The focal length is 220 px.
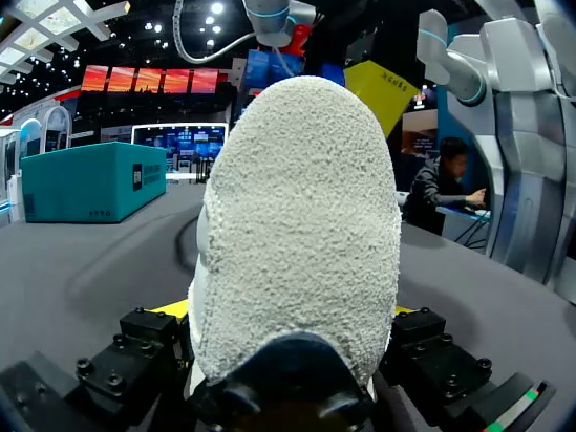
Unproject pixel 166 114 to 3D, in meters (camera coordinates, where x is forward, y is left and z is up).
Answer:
(4.660, 3.125, 2.608)

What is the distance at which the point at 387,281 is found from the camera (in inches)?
2.26

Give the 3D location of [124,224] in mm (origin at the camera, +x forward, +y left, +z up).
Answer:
(304, 279, -13)

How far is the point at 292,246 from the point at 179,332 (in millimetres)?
61

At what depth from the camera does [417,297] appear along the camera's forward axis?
17.4 cm

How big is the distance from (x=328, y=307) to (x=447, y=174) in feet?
5.220

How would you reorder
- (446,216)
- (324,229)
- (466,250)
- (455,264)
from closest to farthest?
1. (324,229)
2. (455,264)
3. (466,250)
4. (446,216)

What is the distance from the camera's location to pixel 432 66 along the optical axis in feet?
1.100

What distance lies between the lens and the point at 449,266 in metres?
0.240

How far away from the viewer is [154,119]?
4.599 m

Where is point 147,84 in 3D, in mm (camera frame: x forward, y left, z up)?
(4220, 3716, 3491)

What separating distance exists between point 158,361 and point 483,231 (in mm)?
1237

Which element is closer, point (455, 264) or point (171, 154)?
point (455, 264)

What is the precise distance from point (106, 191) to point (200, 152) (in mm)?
5361

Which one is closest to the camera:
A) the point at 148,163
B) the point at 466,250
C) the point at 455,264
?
the point at 455,264

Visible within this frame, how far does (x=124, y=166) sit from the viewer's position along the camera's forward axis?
31.3 centimetres

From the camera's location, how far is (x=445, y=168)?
1.200 meters

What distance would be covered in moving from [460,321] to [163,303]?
0.798ft

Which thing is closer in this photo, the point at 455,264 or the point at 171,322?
the point at 171,322

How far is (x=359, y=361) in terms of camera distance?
0.173 feet

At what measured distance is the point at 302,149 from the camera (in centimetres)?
5.8

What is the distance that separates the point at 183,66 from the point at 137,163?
235.71 inches

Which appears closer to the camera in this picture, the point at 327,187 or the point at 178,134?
the point at 327,187
